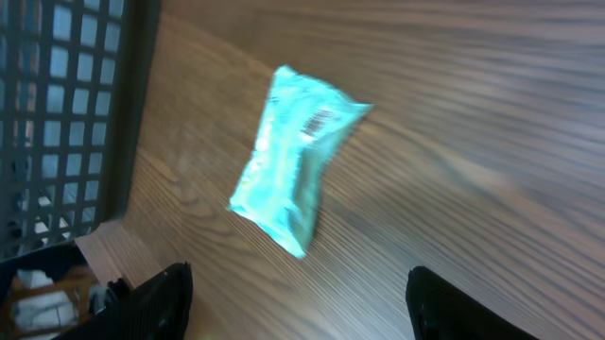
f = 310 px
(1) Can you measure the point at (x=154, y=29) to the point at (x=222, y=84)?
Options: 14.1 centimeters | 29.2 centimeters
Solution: 14.1 centimeters
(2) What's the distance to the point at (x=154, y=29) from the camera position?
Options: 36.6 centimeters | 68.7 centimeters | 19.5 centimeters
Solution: 36.6 centimeters
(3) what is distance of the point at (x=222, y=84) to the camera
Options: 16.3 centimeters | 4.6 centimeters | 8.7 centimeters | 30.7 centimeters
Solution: 30.7 centimeters
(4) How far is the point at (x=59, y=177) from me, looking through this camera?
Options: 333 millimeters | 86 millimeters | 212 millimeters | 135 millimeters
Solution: 333 millimeters
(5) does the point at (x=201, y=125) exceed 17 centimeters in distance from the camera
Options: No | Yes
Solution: Yes
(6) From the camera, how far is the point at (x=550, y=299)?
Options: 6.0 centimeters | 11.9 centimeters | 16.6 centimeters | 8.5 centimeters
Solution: 16.6 centimeters
